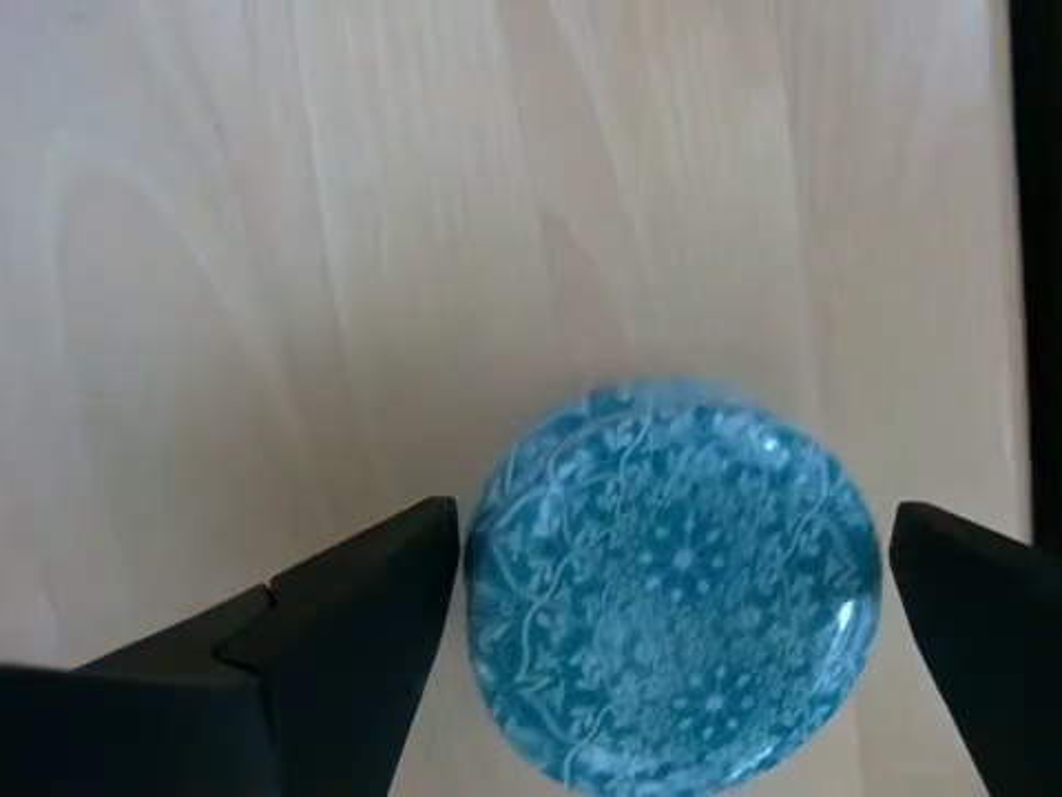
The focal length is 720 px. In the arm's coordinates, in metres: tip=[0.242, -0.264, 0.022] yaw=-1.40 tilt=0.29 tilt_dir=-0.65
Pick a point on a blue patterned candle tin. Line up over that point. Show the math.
Blue patterned candle tin: at (671, 587)
Spot straight below the gripper: (672, 530)
Offset right in the picture ≈ -0.003 m
Offset up in the picture ≈ -0.006 m
Picture right, in the arm's axes = (cos(yaw), sin(yaw)) = (cos(-1.40), sin(-1.40)) = (0.170, -0.985)
Picture up, in the arm's axes = (-sin(yaw), cos(yaw)) = (0.985, 0.170)
Move = offset right × picture right + offset up × picture up = -0.003 × (0.170, -0.985) + (-0.006) × (0.985, 0.170) = (-0.006, 0.002) m
Target = tip + move = (0.242, -0.264) + (-0.006, 0.002) = (0.236, -0.262) m
Distance to move = √((-0.006)² + 0.002²) = 0.006 m
Lined up before the move (within 0.02 m)? 0.006 < 0.02, so yes
